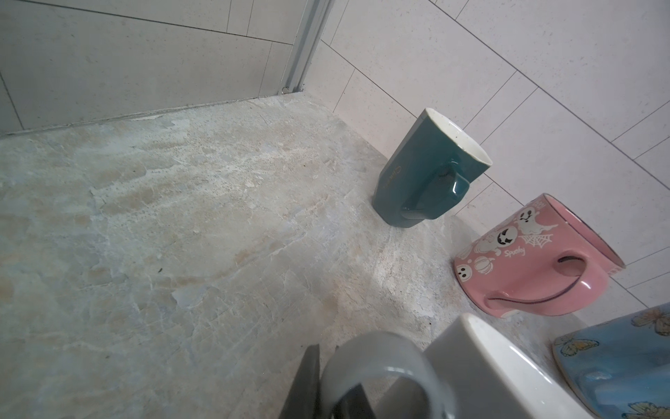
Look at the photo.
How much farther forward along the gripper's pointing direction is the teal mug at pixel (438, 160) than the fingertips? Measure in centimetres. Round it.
16 cm
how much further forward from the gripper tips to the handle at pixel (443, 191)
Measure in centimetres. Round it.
13 cm
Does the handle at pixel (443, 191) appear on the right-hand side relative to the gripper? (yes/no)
yes
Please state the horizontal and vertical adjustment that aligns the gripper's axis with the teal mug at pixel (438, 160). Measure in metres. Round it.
right by 0.11 m, up by 0.04 m
